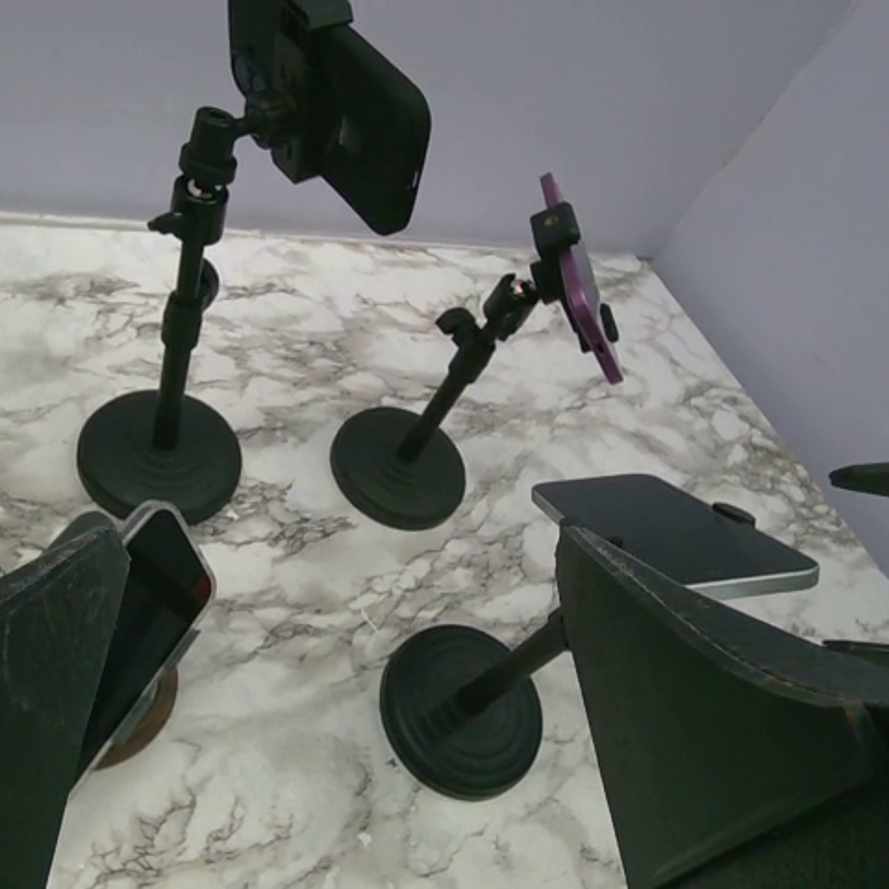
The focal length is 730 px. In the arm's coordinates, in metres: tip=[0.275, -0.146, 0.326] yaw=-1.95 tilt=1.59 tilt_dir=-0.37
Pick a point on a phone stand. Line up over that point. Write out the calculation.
Phone stand: at (460, 702)
Spot straight below the gripper: (149, 864)
Gap right in the image ≈ 0.172 m
Gap up in the image ≈ 0.102 m
Image right, in the arm's axes = (cos(yaw), sin(yaw)) = (cos(-1.95), sin(-1.95)) = (-0.370, -0.929)
Image up, in the arm's axes = (-sin(yaw), cos(yaw)) = (0.929, -0.370)
Move = gap right × image right + gap up × image up = 0.172 × (-0.370, -0.929) + 0.102 × (0.929, -0.370) = (0.031, -0.198) m
Goal = tip + move = (0.275, -0.146) + (0.031, -0.198) = (0.306, -0.344) m
Distance to move = √(0.031² + (-0.198)²) = 0.200 m
Lined up already (within 0.02 m)? 0.200 ≥ 0.02, so no
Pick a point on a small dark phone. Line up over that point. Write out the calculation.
Small dark phone: at (360, 134)
Spot straight below the gripper: (149, 864)
Gap right in the image ≈ 0.010 m
Gap up in the image ≈ 0.241 m
Image right, in the arm's axes = (cos(yaw), sin(yaw)) = (cos(-1.95), sin(-1.95)) = (-0.370, -0.929)
Image up, in the arm's axes = (-sin(yaw), cos(yaw)) = (0.929, -0.370)
Move = gap right × image right + gap up × image up = 0.010 × (-0.370, -0.929) + 0.241 × (0.929, -0.370) = (0.220, -0.098) m
Goal = tip + move = (0.275, -0.146) + (0.220, -0.098) = (0.495, -0.244) m
Distance to move = √(0.220² + (-0.098)²) = 0.241 m
Lined up already (within 0.02 m)? 0.241 ≥ 0.02, so no
